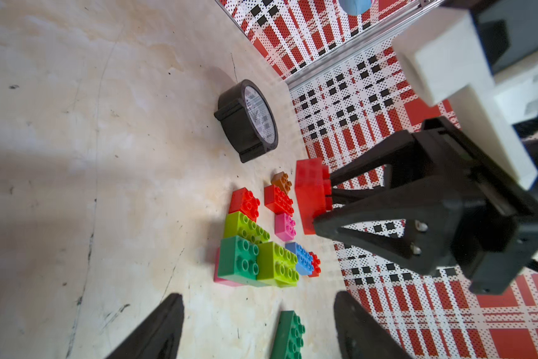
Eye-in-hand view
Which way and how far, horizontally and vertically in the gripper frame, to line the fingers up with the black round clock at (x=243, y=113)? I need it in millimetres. 18 millimetres left / 42 millimetres up
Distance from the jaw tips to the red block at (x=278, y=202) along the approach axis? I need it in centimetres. 22.2 centimetres
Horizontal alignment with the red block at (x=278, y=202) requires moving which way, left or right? right
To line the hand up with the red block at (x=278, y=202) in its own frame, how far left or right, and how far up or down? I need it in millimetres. 33 millimetres right / 86 millimetres down
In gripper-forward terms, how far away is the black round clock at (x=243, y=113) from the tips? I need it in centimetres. 22.1 centimetres
